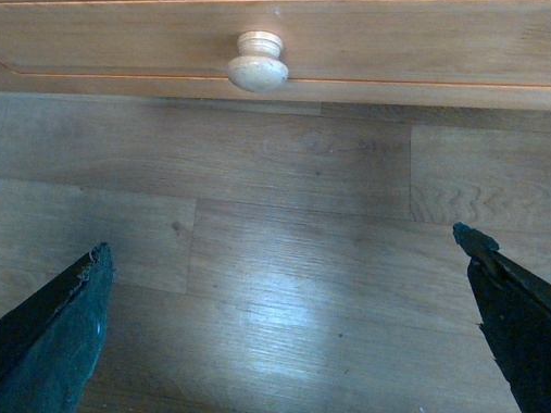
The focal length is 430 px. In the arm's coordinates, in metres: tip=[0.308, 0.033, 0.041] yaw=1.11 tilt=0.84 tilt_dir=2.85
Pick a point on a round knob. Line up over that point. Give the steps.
Round knob: pixel (257, 62)
Where the gripper would land: (316, 284)
Error right in the image ≈ -0.012 m
Error up in the image ≈ 0.074 m
Image right, in the arm's axes = (cos(yaw), sin(yaw)) = (cos(1.11), sin(1.11)) = (0.445, 0.896)
Image up, in the arm's axes = (-sin(yaw), cos(yaw)) = (-0.896, 0.445)
Move = error right × image right + error up × image up = -0.012 × (0.445, 0.896) + 0.074 × (-0.896, 0.445) = (-0.072, 0.022) m
Goal = tip + move = (0.308, 0.033) + (-0.072, 0.022) = (0.236, 0.055) m
Length of the move = √((-0.072)² + 0.022²) = 0.075 m
Lined up before the move (within 0.02 m)? 0.075 ≥ 0.02, so no
